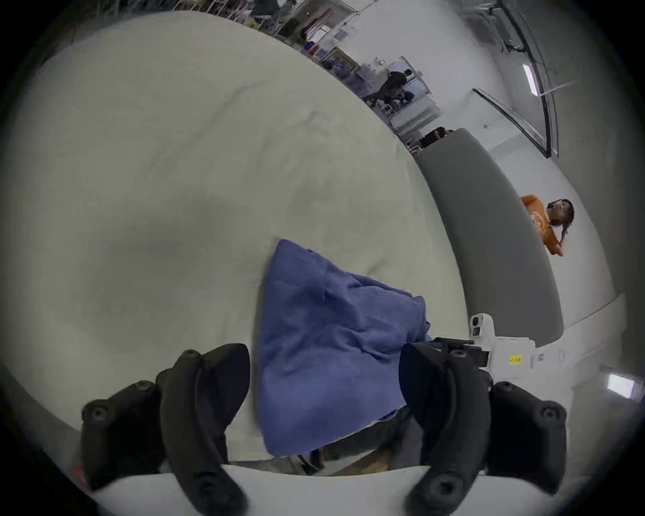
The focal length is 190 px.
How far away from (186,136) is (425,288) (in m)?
0.507

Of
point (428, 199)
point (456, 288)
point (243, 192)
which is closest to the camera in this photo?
point (243, 192)

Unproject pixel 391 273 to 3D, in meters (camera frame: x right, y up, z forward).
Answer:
(0.116, -0.025, 0.310)

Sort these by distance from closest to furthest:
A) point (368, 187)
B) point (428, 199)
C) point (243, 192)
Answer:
point (243, 192), point (368, 187), point (428, 199)

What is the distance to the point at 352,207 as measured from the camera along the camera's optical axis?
299 millimetres

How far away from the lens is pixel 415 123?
15.483 ft

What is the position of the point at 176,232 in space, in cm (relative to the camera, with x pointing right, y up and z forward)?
(-11.3, 2.0, 12.0)

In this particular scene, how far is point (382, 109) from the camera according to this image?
5.734 meters

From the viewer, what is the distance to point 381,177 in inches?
18.09

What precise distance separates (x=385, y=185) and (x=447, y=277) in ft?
1.394

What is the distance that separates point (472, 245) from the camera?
0.787 metres

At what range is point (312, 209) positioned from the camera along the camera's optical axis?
9.13 inches

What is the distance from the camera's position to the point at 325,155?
0.306 m

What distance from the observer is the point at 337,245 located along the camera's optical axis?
9.47 inches

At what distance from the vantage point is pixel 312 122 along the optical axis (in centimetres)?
32.8

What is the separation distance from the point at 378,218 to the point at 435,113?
22.567 feet

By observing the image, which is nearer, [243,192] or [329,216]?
[243,192]

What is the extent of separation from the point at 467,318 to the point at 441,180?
85.8cm

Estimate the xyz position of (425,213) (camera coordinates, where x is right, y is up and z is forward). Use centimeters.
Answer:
(42.1, 18.6, 69.7)

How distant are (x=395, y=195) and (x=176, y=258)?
515 millimetres

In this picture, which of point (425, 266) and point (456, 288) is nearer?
point (425, 266)

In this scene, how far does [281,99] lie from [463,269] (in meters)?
1.015

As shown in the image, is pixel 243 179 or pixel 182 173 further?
pixel 243 179
